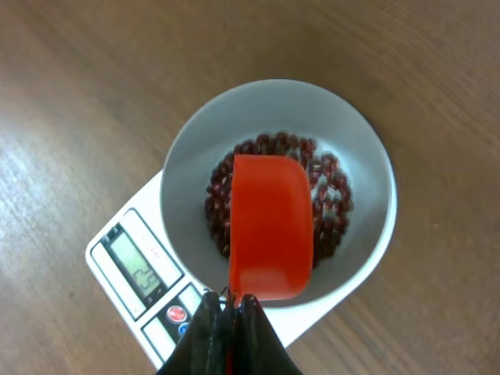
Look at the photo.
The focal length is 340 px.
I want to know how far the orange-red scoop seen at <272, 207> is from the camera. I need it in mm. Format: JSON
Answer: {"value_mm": 108}
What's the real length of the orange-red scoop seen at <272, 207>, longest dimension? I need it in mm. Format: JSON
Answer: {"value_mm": 49}
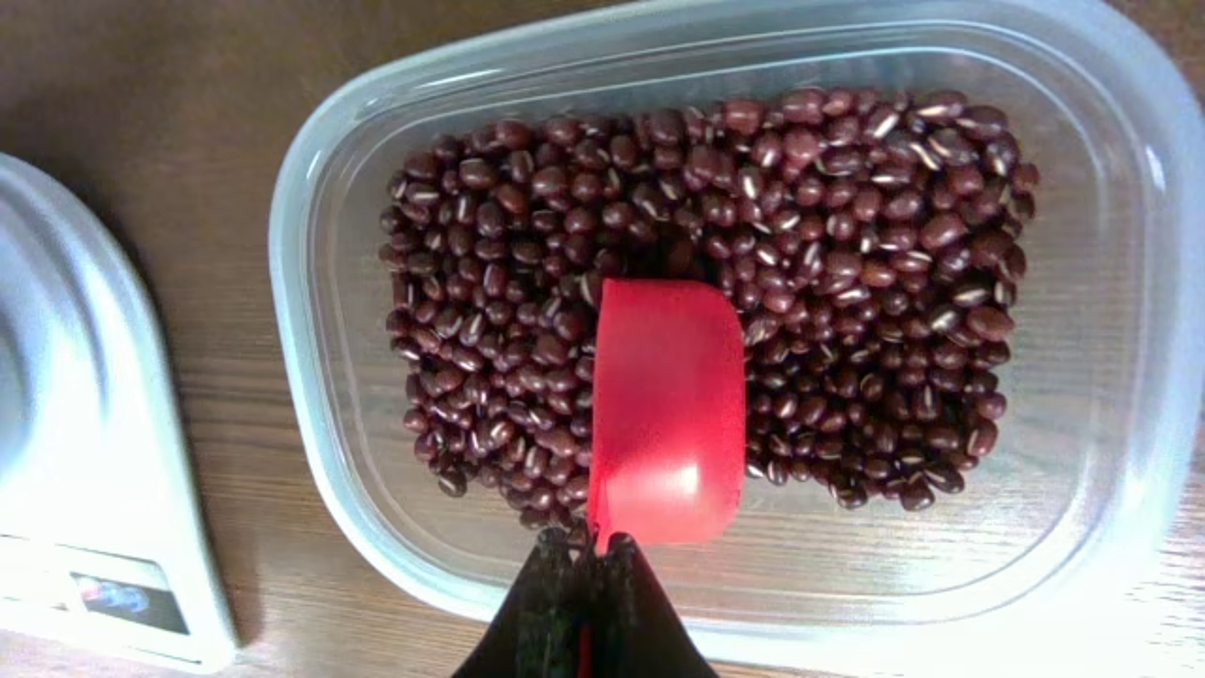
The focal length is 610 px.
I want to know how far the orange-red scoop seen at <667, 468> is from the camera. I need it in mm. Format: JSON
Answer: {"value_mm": 106}
